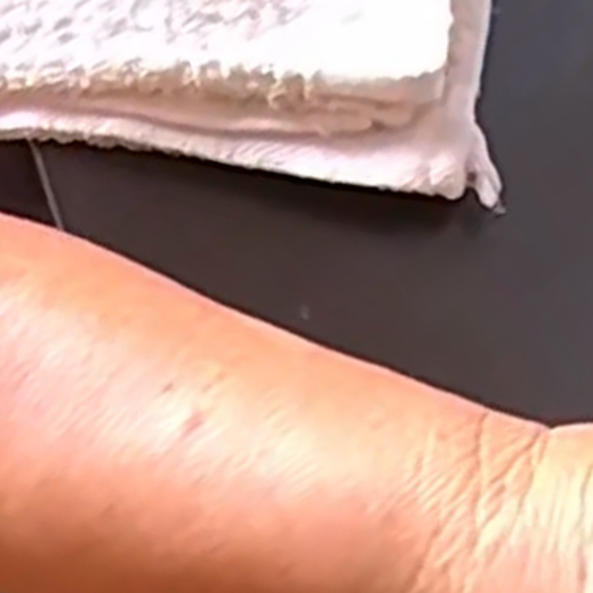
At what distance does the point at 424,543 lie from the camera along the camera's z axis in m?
0.20

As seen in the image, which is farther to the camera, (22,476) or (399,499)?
(22,476)

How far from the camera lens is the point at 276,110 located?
0.989ft

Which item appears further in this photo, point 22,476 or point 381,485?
point 22,476

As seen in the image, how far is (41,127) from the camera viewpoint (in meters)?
0.30

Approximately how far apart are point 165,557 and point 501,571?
5.8 centimetres

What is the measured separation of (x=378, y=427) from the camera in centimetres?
20.9

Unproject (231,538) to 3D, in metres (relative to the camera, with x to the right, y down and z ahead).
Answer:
(-0.011, 0.040, 0.211)

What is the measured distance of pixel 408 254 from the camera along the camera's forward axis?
0.32 m

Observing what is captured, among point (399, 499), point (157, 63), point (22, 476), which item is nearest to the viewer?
point (399, 499)

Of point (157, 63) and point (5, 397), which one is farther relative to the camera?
point (157, 63)

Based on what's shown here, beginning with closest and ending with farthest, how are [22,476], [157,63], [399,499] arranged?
[399,499] → [22,476] → [157,63]

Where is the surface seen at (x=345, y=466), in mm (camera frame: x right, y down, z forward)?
(8, 27, 206)

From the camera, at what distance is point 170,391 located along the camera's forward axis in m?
0.22

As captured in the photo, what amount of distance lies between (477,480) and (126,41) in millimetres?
154

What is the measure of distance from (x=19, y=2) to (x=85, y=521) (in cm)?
14.8

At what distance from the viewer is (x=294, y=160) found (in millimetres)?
301

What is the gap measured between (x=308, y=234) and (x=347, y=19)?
5.5 centimetres

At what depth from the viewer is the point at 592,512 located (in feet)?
0.62

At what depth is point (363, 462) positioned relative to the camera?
0.675ft

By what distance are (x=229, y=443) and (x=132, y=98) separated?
118 mm

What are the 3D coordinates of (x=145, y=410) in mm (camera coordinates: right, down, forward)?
(-27, 20, 220)

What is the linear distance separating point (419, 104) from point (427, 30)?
0.76 inches
